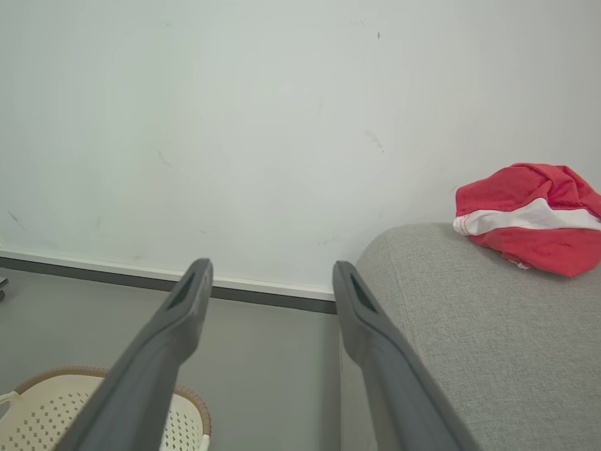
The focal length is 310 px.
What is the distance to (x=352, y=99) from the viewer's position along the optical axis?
1.845ft

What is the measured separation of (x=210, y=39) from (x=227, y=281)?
52.5 cm

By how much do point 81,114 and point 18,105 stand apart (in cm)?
15.9

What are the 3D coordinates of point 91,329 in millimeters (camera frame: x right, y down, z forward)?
(-506, 249, 668)

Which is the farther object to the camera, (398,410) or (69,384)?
(69,384)

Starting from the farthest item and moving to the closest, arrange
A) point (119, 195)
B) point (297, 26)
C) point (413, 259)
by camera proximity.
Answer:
1. point (119, 195)
2. point (297, 26)
3. point (413, 259)

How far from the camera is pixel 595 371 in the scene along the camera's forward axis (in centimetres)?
23.0

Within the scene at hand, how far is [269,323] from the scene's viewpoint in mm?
737

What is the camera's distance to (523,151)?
22.45 inches

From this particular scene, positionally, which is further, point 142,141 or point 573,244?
point 142,141

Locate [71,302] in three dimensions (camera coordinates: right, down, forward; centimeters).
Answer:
(-61.4, 20.5, 73.9)

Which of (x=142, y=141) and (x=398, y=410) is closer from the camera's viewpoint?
(x=398, y=410)

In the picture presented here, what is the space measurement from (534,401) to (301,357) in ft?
1.643

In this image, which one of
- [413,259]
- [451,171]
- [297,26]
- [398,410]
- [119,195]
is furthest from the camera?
[119,195]

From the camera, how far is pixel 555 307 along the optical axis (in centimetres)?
29.4

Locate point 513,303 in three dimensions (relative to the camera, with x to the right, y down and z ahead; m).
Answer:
(0.210, 0.077, 0.305)

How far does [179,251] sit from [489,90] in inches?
28.46

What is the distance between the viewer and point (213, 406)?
0.531 meters

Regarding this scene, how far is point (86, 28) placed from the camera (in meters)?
0.544

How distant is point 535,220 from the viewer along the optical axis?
339mm

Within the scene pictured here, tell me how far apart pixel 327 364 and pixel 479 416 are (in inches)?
18.32

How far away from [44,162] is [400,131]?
799mm

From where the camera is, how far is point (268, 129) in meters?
0.598
